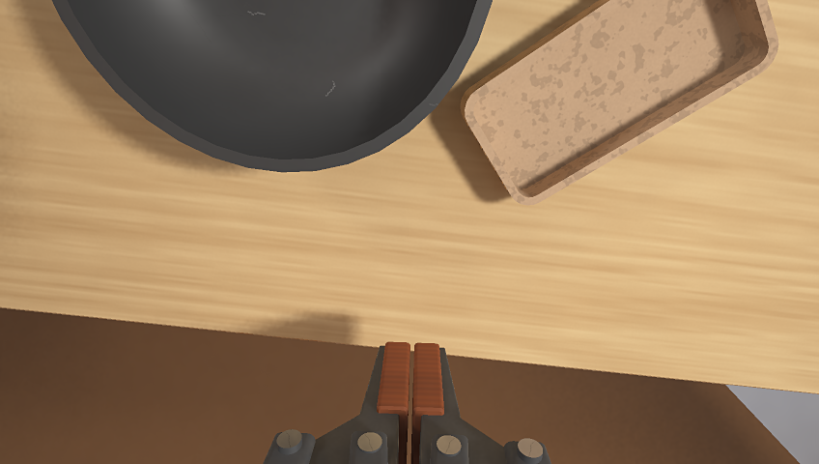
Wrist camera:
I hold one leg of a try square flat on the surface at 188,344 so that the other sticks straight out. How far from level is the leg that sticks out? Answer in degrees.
0 degrees
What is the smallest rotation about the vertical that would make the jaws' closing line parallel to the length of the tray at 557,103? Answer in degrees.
35 degrees
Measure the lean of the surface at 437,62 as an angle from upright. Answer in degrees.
22 degrees
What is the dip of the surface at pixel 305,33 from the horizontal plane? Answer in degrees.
0 degrees
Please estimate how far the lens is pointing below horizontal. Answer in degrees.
67 degrees
